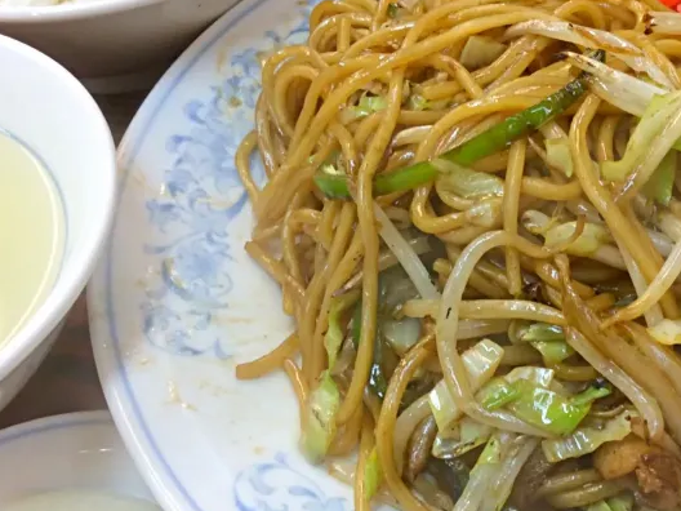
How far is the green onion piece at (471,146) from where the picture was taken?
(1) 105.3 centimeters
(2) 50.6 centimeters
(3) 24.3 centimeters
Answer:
3
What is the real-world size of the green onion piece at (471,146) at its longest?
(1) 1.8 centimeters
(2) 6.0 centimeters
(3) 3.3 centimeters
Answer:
2
